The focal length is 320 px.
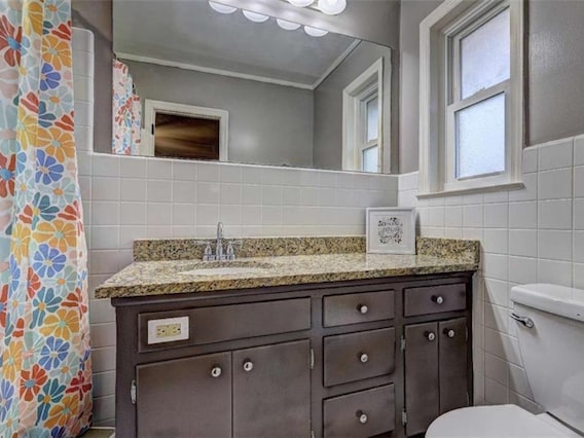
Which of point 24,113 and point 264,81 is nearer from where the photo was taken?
point 24,113

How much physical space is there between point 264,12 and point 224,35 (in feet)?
0.82

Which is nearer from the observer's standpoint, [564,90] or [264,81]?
[564,90]

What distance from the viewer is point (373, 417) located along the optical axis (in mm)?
1213

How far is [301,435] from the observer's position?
111 cm

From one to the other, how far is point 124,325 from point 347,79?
63.9 inches

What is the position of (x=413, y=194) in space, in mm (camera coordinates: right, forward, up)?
(683, 1786, 135)

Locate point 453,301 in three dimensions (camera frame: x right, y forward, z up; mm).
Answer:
(687, 1345, -350)

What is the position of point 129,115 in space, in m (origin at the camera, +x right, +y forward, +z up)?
(-0.72, 1.47, 0.46)

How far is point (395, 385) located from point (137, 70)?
1.73 metres

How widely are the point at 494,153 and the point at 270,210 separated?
3.54 ft

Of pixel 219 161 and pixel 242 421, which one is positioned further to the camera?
pixel 219 161

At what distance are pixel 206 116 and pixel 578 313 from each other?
157 cm

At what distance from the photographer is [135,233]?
1.43 metres

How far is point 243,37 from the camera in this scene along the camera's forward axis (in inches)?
64.8

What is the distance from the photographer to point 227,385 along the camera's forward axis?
3.35 feet

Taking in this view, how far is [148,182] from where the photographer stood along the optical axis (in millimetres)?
1460

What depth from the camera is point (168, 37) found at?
5.01 ft

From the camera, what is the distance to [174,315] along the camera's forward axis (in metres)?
0.97

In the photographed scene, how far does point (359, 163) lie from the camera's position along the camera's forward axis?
6.08ft

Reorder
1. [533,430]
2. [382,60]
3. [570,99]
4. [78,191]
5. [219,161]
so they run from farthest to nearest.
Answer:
[382,60], [219,161], [78,191], [570,99], [533,430]

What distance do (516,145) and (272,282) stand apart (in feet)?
3.54

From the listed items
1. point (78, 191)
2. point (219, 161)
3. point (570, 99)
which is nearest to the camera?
point (570, 99)
